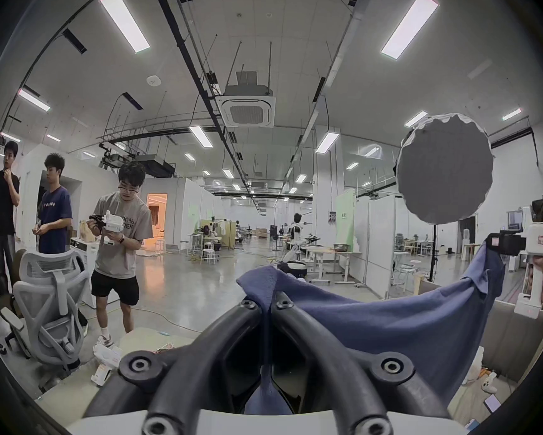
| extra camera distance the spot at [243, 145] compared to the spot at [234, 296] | 460cm |
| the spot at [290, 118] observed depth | 581cm |
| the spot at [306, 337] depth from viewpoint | 6cm |
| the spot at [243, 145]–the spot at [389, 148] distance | 662cm |
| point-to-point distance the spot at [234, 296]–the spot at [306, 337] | 319cm |
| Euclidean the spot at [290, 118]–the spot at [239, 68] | 274cm |
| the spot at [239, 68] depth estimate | 354cm |
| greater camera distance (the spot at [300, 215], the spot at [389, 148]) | the spot at [389, 148] |
